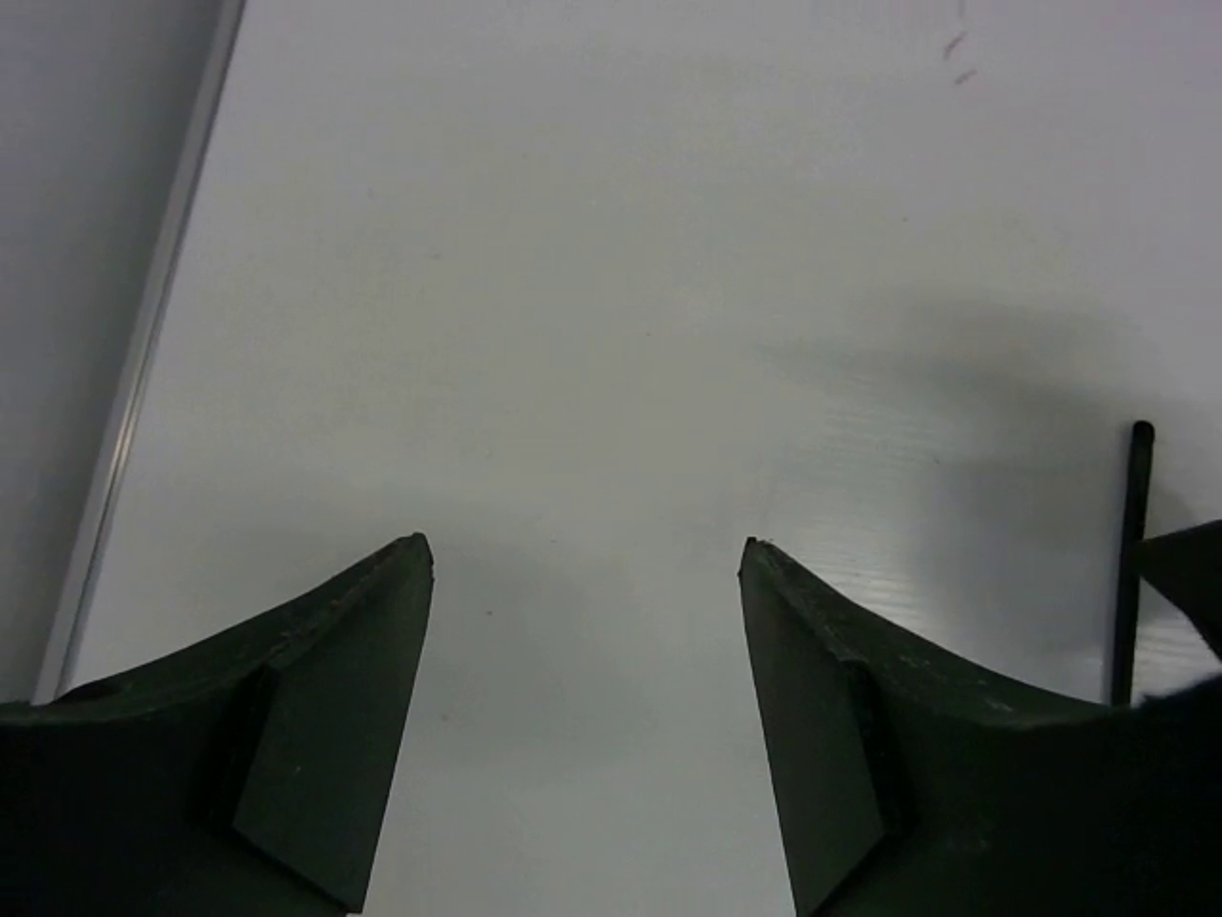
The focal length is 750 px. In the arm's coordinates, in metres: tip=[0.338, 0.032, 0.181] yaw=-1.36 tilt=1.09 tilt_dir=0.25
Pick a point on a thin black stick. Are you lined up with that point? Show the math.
Thin black stick: at (1142, 430)
Going straight down, the gripper lands at: (629, 591)
Error right in the picture ≈ 0.218 m
Error up in the picture ≈ 0.063 m
Picture right, in the arm's axes = (cos(yaw), sin(yaw)) = (cos(-1.36), sin(-1.36)) = (0.209, -0.978)
Picture up, in the arm's axes = (-sin(yaw), cos(yaw)) = (0.978, 0.209)
Move = error right × picture right + error up × picture up = 0.218 × (0.209, -0.978) + 0.063 × (0.978, 0.209) = (0.107, -0.200) m
Target = tip + move = (0.338, 0.032) + (0.107, -0.200) = (0.445, -0.168) m
Length of the move = √(0.107² + (-0.200)²) = 0.227 m
Lined up (within 0.02 m)? 0.227 ≥ 0.02, so no
